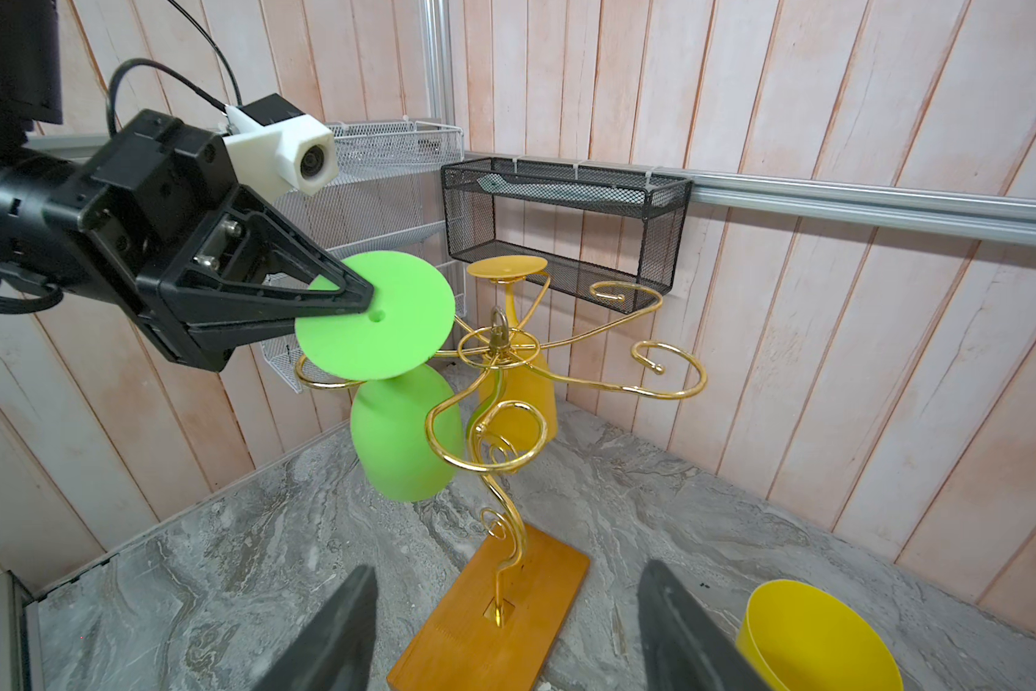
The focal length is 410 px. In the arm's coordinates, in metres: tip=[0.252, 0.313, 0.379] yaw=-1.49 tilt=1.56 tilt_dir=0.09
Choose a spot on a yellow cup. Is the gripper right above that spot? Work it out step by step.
Yellow cup: pixel (821, 657)
Where the gripper would land: below the picture
Error right in the picture ≈ 0.221 m
Error up in the picture ≈ 0.114 m
Picture right, in the arm's axes = (cos(yaw), sin(yaw)) = (cos(-1.49), sin(-1.49)) = (0.081, -0.997)
Picture up, in the arm's axes = (-sin(yaw), cos(yaw)) = (0.997, 0.081)
Move = error right × picture right + error up × picture up = 0.221 × (0.081, -0.997) + 0.114 × (0.997, 0.081) = (0.132, -0.211) m
Target = tip + move = (0.252, 0.313) + (0.132, -0.211) = (0.384, 0.102) m
Length of the move = √(0.132² + (-0.211)²) = 0.249 m
Lined up (within 0.02 m)? 0.249 ≥ 0.02, so no
